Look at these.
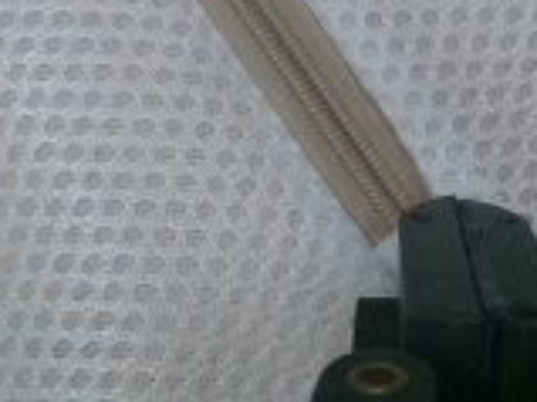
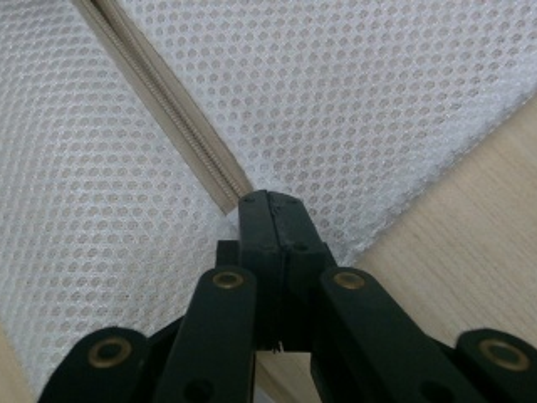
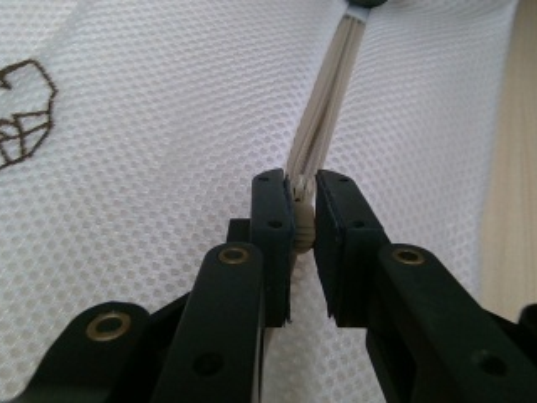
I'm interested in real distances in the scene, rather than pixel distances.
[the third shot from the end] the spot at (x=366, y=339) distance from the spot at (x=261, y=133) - 5 centimetres
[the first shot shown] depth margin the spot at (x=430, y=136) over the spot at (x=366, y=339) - 4 centimetres
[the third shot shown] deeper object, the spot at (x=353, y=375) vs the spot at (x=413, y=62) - the spot at (x=413, y=62)
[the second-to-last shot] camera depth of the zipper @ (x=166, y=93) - 12 centimetres
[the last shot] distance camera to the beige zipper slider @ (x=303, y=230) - 11 centimetres
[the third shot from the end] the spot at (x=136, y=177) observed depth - 12 centimetres
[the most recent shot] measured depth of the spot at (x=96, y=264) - 12 centimetres
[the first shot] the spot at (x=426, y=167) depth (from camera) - 11 centimetres
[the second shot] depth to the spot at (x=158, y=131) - 12 centimetres
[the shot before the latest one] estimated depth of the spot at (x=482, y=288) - 11 centimetres
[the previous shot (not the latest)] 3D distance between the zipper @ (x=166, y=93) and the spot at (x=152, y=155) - 2 centimetres
